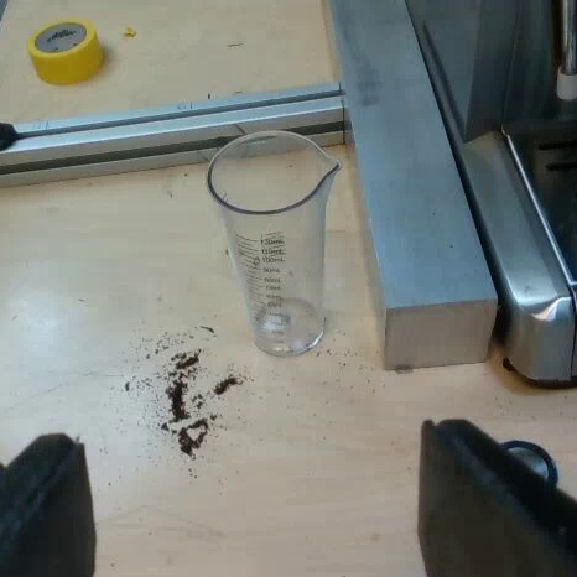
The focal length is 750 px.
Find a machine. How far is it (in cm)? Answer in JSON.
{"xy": [560, 249], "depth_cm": 35.2}
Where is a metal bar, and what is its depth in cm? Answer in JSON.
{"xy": [414, 223], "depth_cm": 38.4}
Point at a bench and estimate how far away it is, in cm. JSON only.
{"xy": [16, 347], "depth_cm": 43.6}
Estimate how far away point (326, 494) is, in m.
0.352
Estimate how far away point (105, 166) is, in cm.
51.7
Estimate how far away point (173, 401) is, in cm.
39.7
